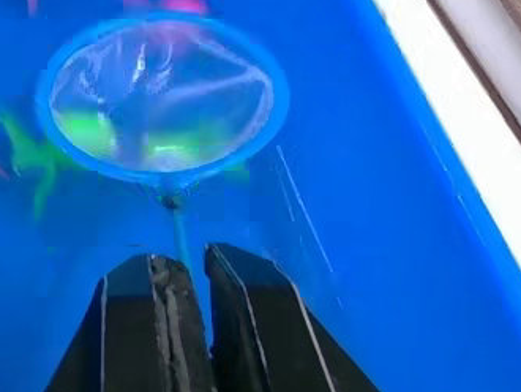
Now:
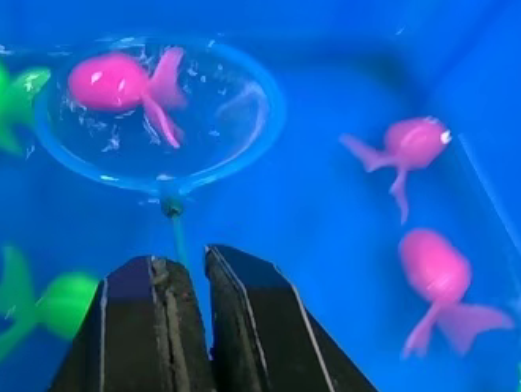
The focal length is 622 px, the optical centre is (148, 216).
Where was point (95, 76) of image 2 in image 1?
moved
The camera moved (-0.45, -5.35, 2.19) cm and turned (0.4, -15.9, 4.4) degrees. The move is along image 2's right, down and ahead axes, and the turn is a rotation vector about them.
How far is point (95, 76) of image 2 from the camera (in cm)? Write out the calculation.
Match in image 1: it moved, so can't triangulate
Depth ≈ 18.4 cm
